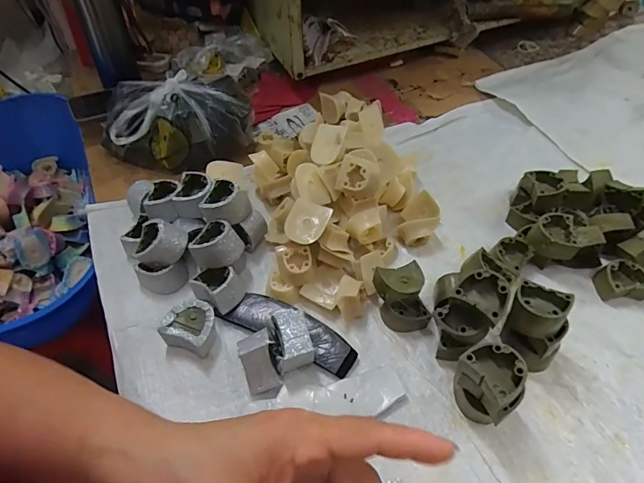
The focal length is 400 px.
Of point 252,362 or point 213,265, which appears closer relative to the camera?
point 252,362

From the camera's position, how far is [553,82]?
27.86 inches

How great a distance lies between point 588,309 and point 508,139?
28.3cm

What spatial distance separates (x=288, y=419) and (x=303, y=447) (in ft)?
0.052

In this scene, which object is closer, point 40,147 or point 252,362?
point 252,362

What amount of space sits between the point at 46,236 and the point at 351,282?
504 mm

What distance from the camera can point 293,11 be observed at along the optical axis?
0.593 m

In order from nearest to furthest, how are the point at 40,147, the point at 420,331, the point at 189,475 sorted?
the point at 189,475
the point at 420,331
the point at 40,147

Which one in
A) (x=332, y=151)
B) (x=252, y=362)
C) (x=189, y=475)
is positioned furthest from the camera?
(x=332, y=151)

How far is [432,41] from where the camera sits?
2.447ft

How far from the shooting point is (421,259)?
1.568ft

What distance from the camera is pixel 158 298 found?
44.5cm

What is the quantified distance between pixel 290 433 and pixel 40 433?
0.455 ft

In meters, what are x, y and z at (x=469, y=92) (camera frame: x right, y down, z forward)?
(0.254, -0.257, 0.701)

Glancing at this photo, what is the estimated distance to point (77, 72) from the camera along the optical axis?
798 millimetres

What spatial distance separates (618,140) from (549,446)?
47.4cm

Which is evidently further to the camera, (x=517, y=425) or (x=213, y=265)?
(x=213, y=265)

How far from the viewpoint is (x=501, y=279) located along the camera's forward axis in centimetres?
35.3

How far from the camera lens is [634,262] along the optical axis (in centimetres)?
44.2

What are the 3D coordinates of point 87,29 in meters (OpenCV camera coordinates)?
(-0.390, -0.353, 0.663)

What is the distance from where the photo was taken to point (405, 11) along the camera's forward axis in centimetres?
80.1

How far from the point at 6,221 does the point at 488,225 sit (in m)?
0.740

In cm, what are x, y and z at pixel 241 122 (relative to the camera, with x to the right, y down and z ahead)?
(-11.5, -16.9, 56.8)
